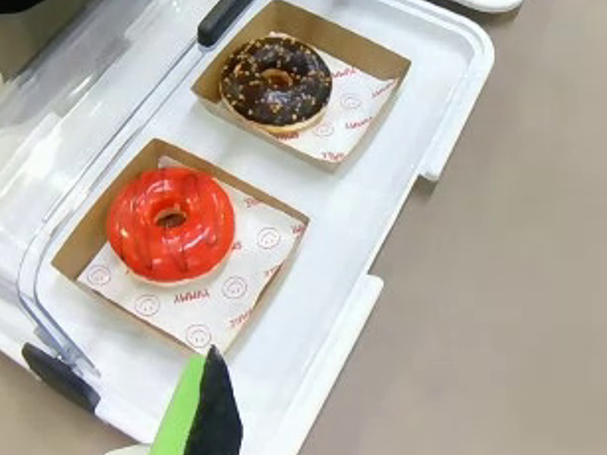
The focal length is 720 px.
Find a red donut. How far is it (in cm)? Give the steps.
Pixel: (173, 222)
Edges: (128, 264), (219, 184)
Span in the image = √((219 − 128)² + (264 − 184)²) = 121 px
Real span ≈ 8.9 cm
Distance = focal length × real span ÷ span in the image = 720 × 8.9 ÷ 121 = 53.0 cm
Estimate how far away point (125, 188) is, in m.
0.513
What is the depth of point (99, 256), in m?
0.498
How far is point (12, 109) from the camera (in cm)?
38.3
